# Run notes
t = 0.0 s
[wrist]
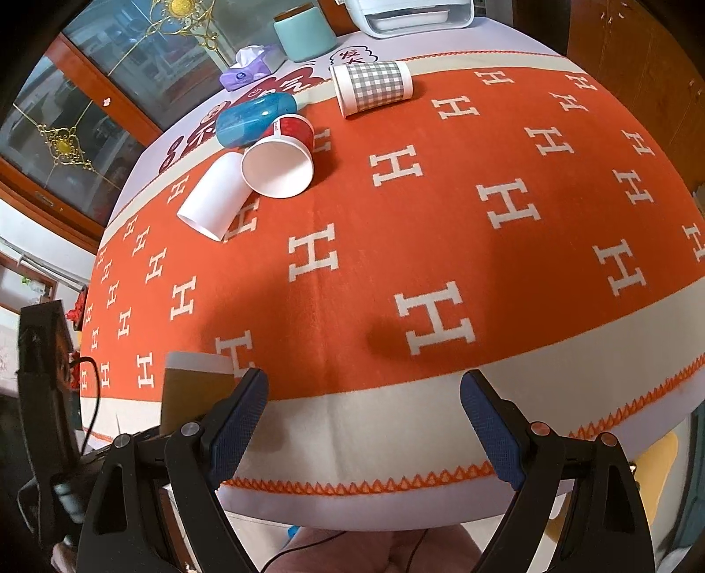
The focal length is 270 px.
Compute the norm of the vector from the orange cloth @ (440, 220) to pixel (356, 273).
0.083 m

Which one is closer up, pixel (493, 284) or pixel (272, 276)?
Pixel (493, 284)

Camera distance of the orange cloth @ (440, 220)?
0.210 m

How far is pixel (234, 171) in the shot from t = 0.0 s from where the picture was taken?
0.243 m

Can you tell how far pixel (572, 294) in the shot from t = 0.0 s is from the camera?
0.163 m

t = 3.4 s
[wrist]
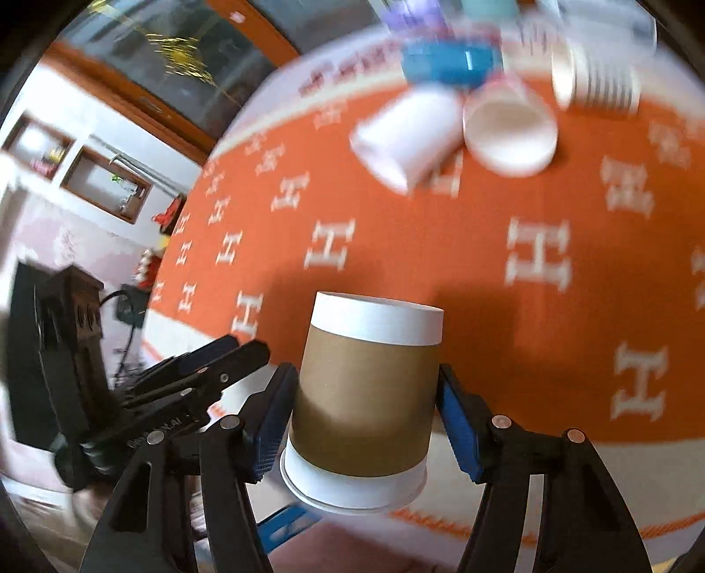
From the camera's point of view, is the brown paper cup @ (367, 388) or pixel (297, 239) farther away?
Pixel (297, 239)

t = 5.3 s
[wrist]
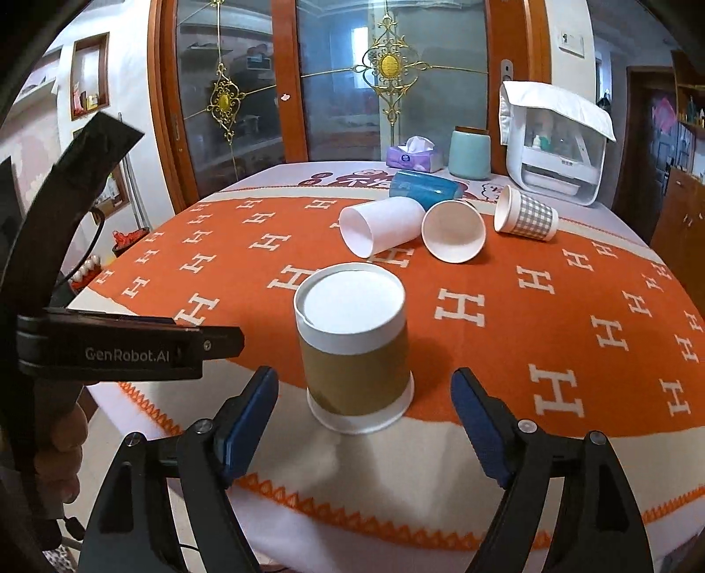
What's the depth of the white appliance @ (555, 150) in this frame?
0.469 m

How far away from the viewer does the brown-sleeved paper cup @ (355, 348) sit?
0.116 m

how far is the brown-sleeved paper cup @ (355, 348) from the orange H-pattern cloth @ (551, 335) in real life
0.201 m

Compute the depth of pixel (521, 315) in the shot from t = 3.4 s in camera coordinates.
0.151 m

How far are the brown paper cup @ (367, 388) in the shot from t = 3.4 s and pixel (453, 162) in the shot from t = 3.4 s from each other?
0.206 m

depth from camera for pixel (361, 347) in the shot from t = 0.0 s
0.199 m

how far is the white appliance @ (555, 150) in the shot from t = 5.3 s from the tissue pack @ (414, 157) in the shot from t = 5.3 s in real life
0.387 m

